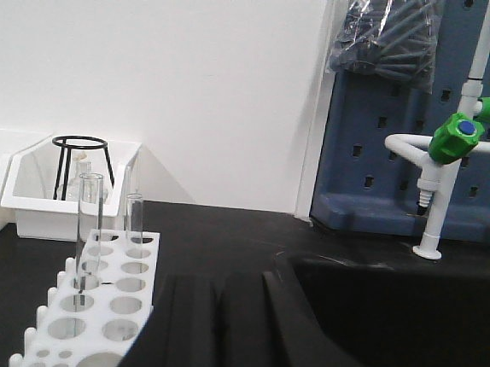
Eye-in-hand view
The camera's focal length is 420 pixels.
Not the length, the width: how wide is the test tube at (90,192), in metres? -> It measures about 0.017 metres.
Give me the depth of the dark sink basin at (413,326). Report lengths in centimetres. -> I'd say 67.6 centimetres.
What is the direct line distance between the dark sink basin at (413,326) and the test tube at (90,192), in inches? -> Straight line: 22.9 inches.
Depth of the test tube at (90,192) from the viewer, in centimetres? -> Approximately 31.5 centimetres.
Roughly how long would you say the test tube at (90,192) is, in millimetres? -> close to 88 millimetres
